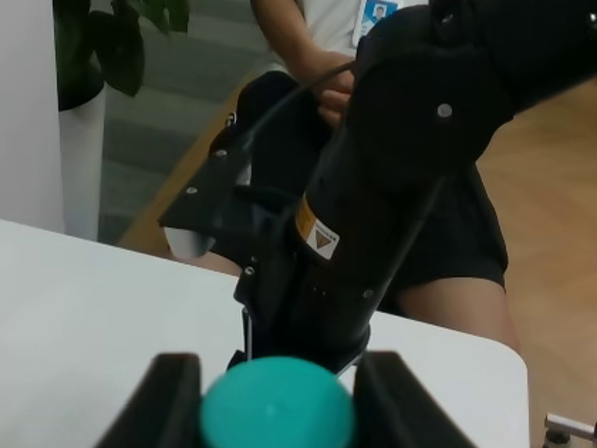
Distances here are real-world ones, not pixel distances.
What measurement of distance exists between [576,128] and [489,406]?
2270 mm

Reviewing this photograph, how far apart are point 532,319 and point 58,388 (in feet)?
4.852

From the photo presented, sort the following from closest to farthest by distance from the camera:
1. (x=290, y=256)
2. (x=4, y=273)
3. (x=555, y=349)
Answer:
1. (x=290, y=256)
2. (x=4, y=273)
3. (x=555, y=349)

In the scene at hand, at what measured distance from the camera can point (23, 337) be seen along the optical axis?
615 millimetres

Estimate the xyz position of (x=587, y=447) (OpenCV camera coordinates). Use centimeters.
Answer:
(48.3, 37.4, 149.5)

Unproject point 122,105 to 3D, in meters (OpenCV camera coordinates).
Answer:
(-0.493, -0.332, 2.396)

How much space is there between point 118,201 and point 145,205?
6.4 cm

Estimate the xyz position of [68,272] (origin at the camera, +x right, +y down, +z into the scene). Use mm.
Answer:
(-184, 39, 683)

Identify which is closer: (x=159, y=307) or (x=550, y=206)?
(x=159, y=307)

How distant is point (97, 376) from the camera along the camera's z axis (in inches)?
23.36

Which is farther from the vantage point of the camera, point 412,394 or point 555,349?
point 555,349

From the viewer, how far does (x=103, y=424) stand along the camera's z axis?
56.0cm

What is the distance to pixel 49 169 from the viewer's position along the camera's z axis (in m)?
1.073

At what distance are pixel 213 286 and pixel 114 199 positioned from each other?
1369mm

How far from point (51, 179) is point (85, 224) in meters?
0.599

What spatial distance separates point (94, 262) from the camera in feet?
2.291

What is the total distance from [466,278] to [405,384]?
0.911m

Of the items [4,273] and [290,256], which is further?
[4,273]

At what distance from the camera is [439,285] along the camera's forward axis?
3.297ft

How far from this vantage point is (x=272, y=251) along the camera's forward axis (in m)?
0.428

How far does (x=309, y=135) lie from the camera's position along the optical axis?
118.8 cm

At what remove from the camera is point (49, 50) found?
98.6 centimetres

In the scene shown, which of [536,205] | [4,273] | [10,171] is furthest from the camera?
[536,205]
